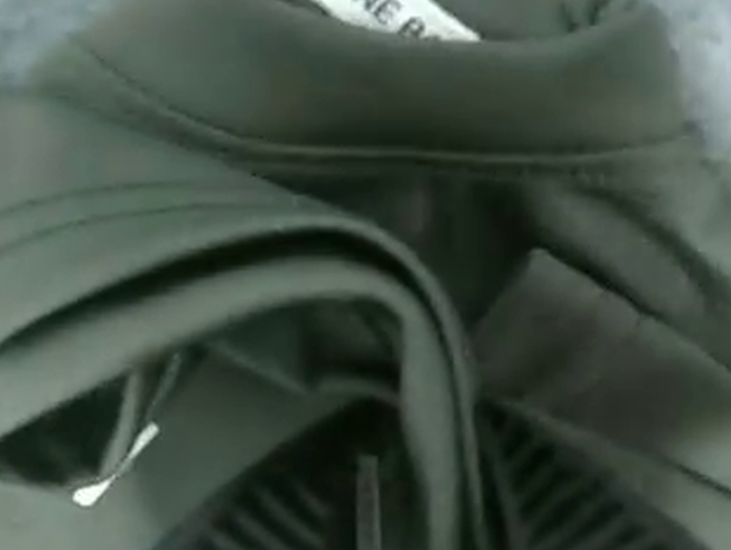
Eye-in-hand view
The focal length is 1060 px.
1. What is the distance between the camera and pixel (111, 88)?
15.3 centimetres
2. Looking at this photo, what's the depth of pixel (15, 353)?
12.2 centimetres
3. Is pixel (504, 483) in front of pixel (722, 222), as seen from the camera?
yes
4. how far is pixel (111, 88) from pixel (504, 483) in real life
7.9 centimetres
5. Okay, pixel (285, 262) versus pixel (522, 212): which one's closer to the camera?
pixel (285, 262)
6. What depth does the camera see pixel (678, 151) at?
15.0 centimetres
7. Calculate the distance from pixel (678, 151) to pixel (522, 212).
2.4 centimetres
